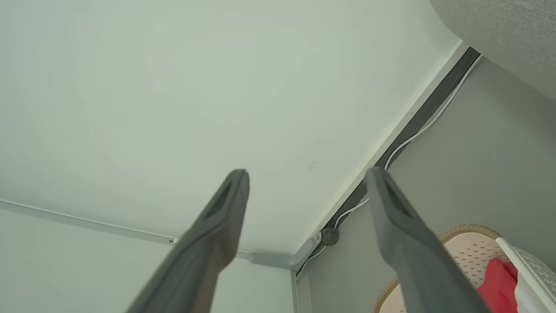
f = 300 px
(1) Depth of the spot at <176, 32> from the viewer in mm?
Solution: 523 mm
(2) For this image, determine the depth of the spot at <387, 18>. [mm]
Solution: 523 mm
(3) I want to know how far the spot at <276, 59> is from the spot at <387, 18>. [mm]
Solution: 212 mm
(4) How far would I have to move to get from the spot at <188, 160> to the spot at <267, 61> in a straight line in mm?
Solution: 297 mm
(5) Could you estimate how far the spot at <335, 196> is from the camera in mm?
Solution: 802 mm
